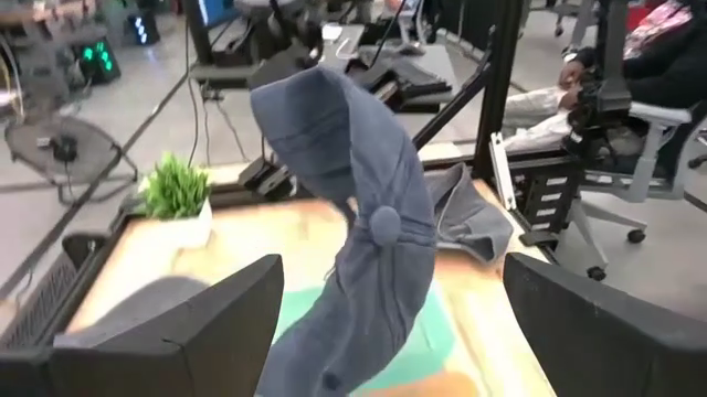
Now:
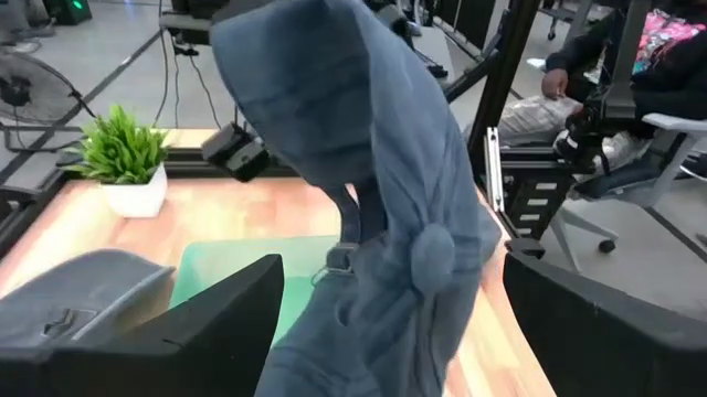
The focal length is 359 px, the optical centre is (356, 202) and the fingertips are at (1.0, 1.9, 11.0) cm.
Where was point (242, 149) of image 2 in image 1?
[270, 177]
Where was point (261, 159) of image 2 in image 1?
[285, 184]
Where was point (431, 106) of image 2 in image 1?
[389, 136]
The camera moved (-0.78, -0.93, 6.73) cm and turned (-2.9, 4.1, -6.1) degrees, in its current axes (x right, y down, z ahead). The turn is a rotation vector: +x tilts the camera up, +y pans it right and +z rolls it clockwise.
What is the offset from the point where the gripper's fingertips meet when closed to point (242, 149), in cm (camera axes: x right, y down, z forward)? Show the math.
In image 1: (270, 177)
Lens distortion: small
Corrected for the turn = (270, 177) rotated by (2.9, -4.1, 6.1) degrees = (246, 147)
Parallax in x = 246 - 242 = 4 px, too small to triangulate
Estimated depth: about 29.5 cm
Right of the camera = (x - centre x) * depth / focal length = (242 - 356) * 29.5 / 359 = -9.4 cm
Down from the camera = (y - centre y) * depth / focal length = (149 - 202) * 29.5 / 359 = -4.4 cm
From the fingertips = (right, down, depth) - fingertips = (-9.4, -4.4, 29.5) - (1.0, 1.9, 11.0) = (-10.4, -6.3, 18.5) cm
Between the fingers? no
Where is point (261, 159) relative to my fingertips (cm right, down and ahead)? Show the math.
In image 1: (285, 184)
Lens distortion: small
Corrected for the turn = (285, 184) rotated by (2.9, -4.1, 6.1) degrees = (261, 156)
Parallax in y = 156 - 159 = -3 px, too small to triangulate
Estimated depth: about 30.9 cm
Right of the camera = (x - centre x) * depth / focal length = (261 - 356) * 30.9 / 359 = -8.2 cm
Down from the camera = (y - centre y) * depth / focal length = (159 - 202) * 30.9 / 359 = -3.7 cm
From the fingertips = (right, down, depth) - fingertips = (-8.2, -3.7, 30.9) - (1.0, 1.9, 11.0) = (-9.2, -5.6, 19.9) cm
Between the fingers? no
